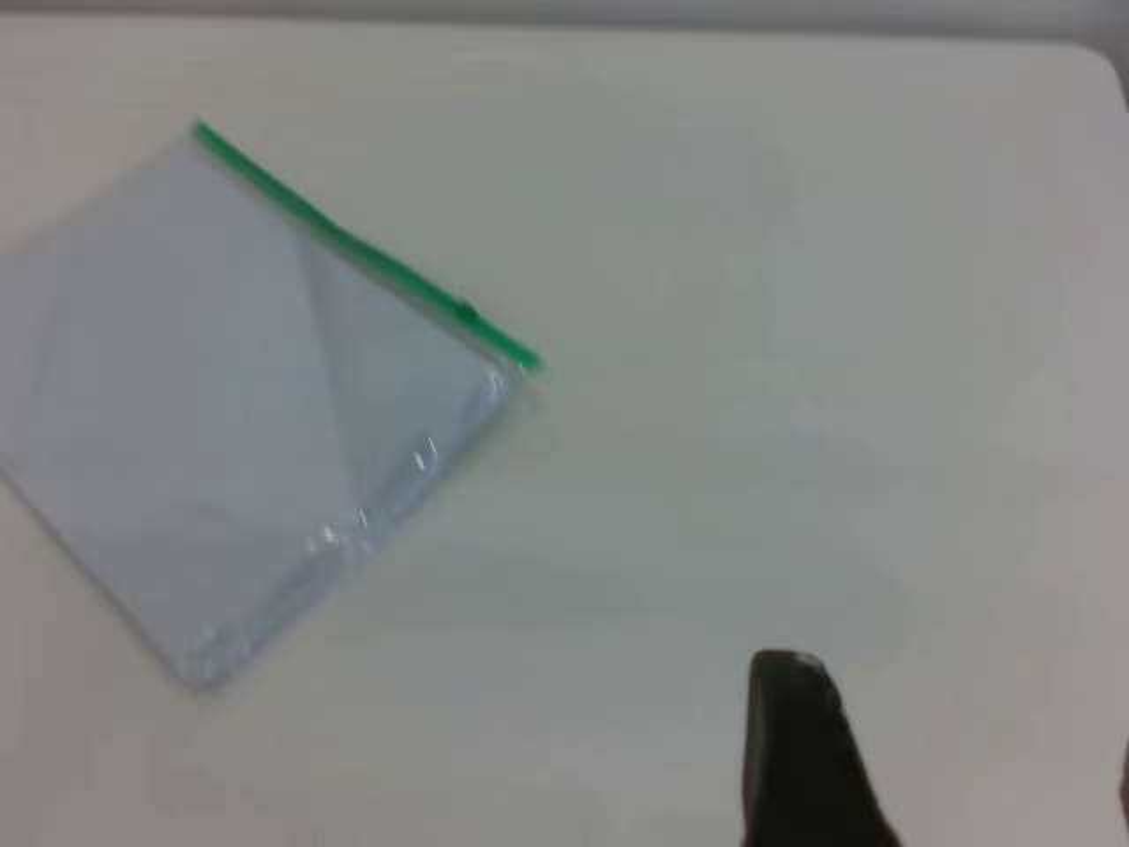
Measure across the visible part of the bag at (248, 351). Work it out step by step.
True span ≈ 23.1 cm
Edges: (49, 528), (368, 246)
Span in the image = √((368 - 49)² + (528 - 246)²) = 426 px
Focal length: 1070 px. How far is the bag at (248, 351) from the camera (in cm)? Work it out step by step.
Depth = focal length · true span / span in the image = 1070 · 23.1 / 426 = 58.0 cm
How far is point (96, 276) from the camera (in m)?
0.64
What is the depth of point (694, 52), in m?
0.71
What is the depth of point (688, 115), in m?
0.68
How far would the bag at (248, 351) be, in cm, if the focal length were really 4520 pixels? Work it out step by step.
Depth = focal length · true span / span in the image = 4520 · 23.1 / 426 = 245.1 cm
